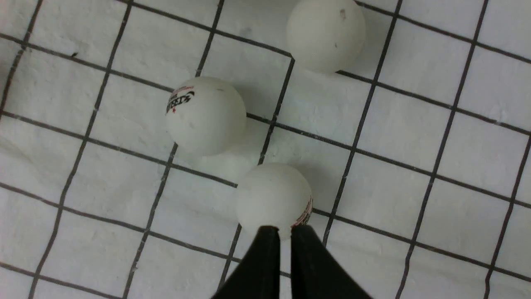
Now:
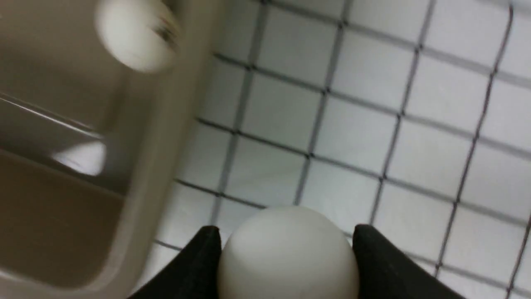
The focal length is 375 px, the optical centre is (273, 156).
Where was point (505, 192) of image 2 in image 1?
out of view
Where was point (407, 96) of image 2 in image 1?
out of view
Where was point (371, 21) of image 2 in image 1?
out of view
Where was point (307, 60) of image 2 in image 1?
out of view
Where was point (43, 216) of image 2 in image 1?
out of view
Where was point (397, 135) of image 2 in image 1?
out of view
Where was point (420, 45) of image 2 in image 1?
out of view
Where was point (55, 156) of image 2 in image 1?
out of view
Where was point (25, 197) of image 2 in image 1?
out of view
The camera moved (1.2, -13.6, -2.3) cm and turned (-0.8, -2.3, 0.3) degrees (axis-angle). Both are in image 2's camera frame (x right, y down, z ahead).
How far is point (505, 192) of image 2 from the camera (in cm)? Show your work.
Match in image 1: out of view, so can't triangulate
Depth by eye ≈ 23.6 cm
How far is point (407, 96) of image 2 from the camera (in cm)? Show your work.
Match in image 1: out of view, so can't triangulate
Depth by eye ≈ 23.2 cm
